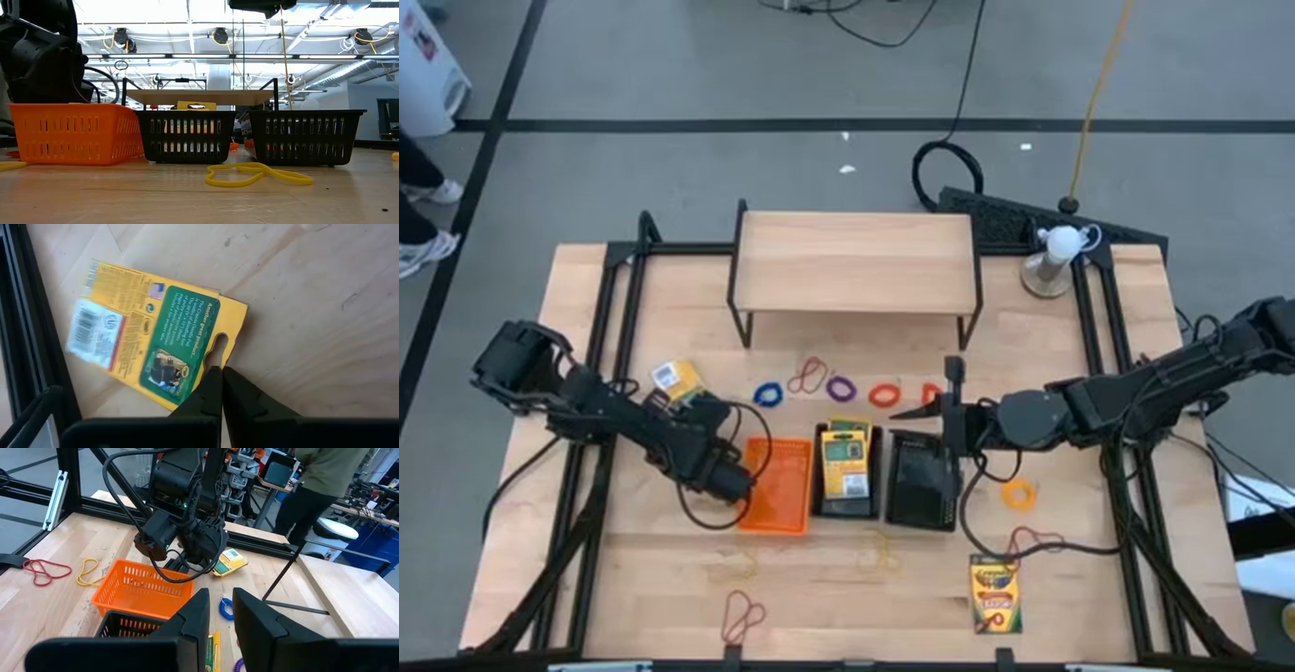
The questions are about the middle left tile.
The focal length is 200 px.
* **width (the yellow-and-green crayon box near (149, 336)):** 0.070 m
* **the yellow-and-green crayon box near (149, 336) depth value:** 0.120 m
